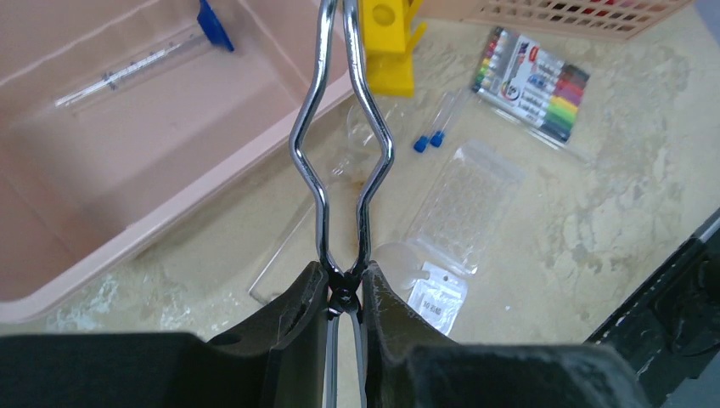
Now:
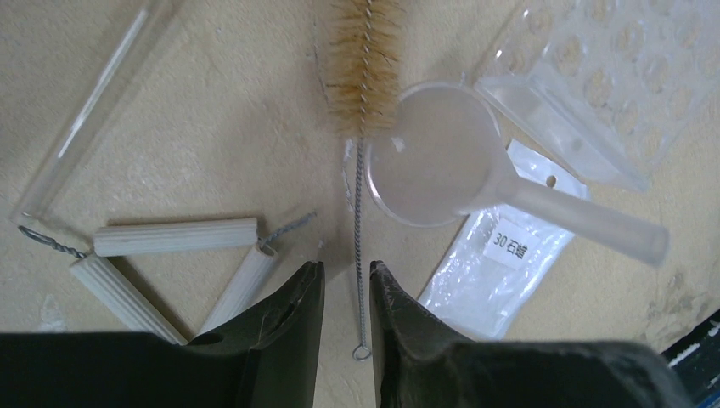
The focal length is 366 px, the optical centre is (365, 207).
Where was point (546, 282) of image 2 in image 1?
[456, 329]
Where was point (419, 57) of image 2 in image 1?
[382, 233]
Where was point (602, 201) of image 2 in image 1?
[475, 287]
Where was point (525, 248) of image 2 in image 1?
[440, 309]
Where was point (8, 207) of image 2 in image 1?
[244, 288]
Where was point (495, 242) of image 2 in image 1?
[423, 306]
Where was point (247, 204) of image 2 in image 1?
hidden
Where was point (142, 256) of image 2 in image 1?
hidden
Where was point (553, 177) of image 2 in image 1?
[446, 276]
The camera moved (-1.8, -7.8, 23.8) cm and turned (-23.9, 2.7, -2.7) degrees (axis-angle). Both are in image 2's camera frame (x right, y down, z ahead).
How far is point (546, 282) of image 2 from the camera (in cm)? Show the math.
Match in image 1: (456, 329)
Lens distortion: small
Corrected for the turn = (456, 329) rotated by (23.9, -2.7, 2.7) degrees = (432, 175)
Shift in x = 432 − 546 = -114 px
Pixels from centre = 432 − 365 = 67 px
Depth = (focal length × move right − pixels from centre × move ahead) / shift = (366 × (-1.8) − 67 × 23.8) / (-114) = (-658.8 − 1594.6) / (-114) = -2253.4 / (-114) = 19.8 cm
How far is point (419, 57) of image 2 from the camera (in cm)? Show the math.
Match in image 1: (382, 233)
Lens distortion: small
Corrected for the turn = (382, 233) rotated by (23.9, -2.7, 2.7) degrees = (367, 75)
Shift in x = 367 − 419 = -52 px
Pixels from centre = 367 − 365 = 2 px
Depth = (focal length × move right − pixels from centre × move ahead) / shift = (366 × (-1.8) − 2 × 23.8) / (-52) = (-658.8 − 47.6) / (-52) = -706.4 / (-52) = 13.6 cm
